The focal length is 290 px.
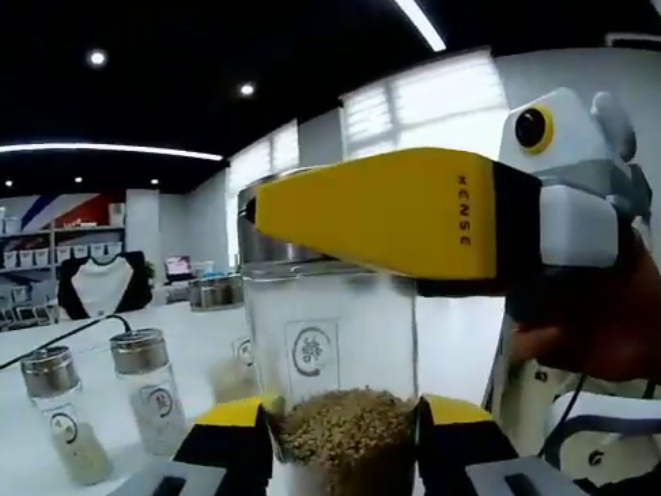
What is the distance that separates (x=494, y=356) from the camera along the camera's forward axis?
0.269m

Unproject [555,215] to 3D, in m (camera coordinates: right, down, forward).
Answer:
(0.050, -0.009, 0.049)

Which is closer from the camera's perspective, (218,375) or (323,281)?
(323,281)

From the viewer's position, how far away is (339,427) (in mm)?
69

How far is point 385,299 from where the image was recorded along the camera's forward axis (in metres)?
0.077

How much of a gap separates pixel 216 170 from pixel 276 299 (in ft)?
16.384

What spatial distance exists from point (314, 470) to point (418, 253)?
74 mm

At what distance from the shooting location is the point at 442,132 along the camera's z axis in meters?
2.207

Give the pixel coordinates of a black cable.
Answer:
[3, 366]

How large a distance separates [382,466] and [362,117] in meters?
3.007

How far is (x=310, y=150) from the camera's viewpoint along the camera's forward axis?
3.120 meters

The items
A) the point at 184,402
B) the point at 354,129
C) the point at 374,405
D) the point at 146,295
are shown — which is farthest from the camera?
the point at 354,129

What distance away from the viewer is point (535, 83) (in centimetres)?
163.0

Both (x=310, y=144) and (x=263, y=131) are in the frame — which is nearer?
(x=310, y=144)

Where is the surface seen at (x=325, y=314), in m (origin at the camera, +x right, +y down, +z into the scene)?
(-0.001, 0.017, 0.074)

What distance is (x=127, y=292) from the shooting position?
958 mm

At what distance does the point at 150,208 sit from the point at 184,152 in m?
1.733

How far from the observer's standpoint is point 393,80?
2463 mm

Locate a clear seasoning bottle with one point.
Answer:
(344, 459)
